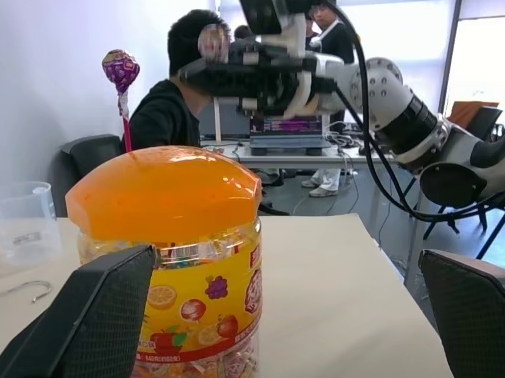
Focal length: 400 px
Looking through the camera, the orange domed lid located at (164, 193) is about 25.4 cm away.
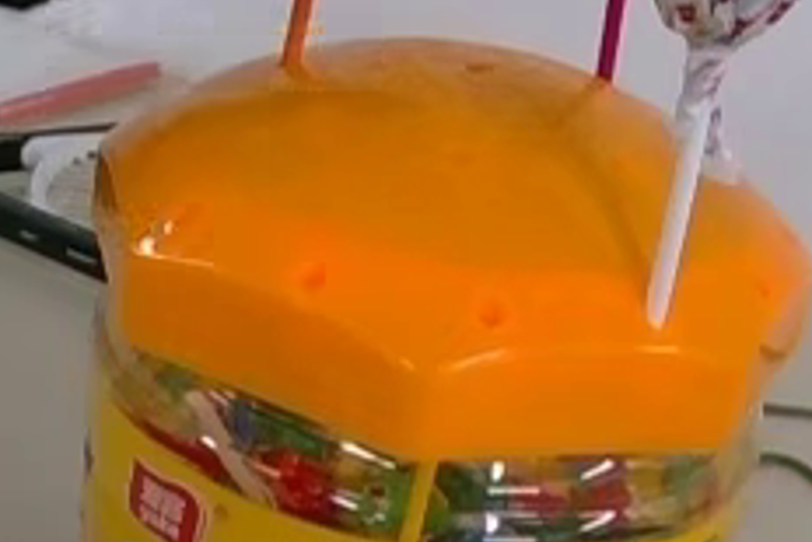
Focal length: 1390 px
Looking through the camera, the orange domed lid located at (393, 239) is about 22.4 cm away.
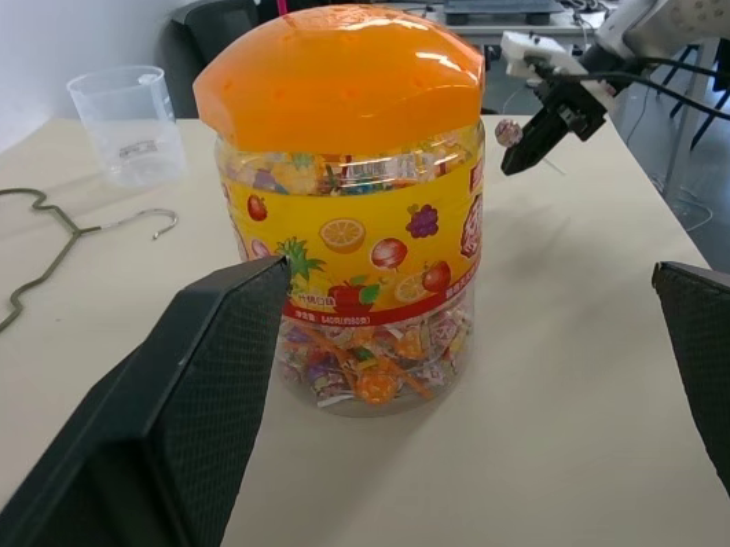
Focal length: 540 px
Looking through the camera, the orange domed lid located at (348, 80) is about 22.8 cm away.
